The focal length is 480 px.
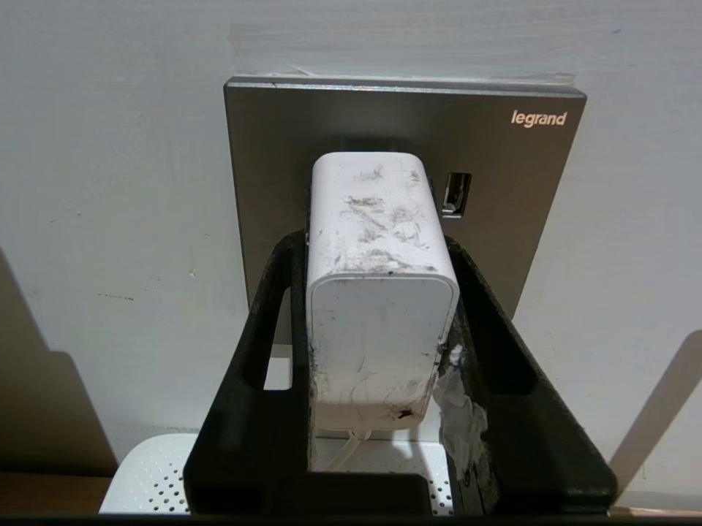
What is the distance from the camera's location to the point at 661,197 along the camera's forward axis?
0.14 m

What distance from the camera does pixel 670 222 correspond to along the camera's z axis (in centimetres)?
14.7

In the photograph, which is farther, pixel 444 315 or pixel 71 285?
pixel 71 285

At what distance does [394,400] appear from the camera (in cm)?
11.4

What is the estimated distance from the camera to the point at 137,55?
0.12 meters

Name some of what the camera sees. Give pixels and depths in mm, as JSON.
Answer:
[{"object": "white router", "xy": [152, 478], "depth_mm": 206}, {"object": "grey wall socket", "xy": [518, 182], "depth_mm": 132}, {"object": "white adapter", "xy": [379, 292], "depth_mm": 94}]

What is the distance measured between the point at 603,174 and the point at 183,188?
0.410ft

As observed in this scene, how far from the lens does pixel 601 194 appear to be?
14.2 centimetres

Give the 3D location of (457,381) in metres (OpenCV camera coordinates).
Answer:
(0.021, 0.024, 0.095)

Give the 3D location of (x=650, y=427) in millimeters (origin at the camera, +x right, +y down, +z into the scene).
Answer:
(125, 69, 202)

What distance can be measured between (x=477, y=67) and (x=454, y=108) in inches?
0.52

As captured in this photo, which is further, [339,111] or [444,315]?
[339,111]

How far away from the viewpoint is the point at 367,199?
0.355 feet

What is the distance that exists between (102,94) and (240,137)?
44 millimetres

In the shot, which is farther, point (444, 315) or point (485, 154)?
point (485, 154)

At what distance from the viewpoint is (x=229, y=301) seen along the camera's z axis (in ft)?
0.57

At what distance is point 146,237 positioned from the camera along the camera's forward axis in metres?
0.16

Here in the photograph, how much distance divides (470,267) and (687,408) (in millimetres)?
145
